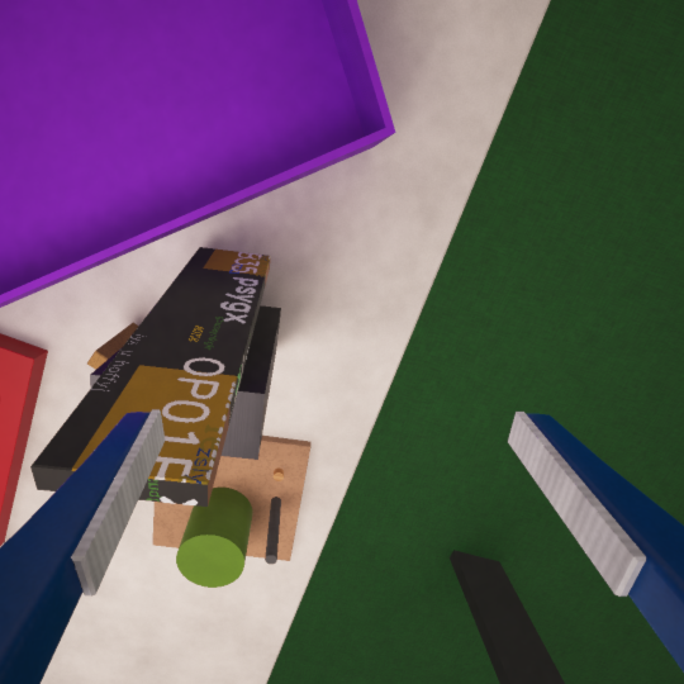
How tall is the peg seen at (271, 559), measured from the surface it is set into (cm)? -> roughly 6.2 cm
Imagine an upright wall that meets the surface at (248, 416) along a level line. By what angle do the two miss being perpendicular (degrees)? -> roughly 0°
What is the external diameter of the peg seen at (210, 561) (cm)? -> roughly 5.2 cm
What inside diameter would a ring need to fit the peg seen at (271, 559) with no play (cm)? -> roughly 0.9 cm
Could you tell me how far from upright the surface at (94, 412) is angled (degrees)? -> roughly 11°
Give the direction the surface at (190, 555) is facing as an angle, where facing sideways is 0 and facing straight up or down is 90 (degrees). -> roughly 90°
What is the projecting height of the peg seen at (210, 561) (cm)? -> roughly 5.3 cm
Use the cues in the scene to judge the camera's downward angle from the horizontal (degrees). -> roughly 70°
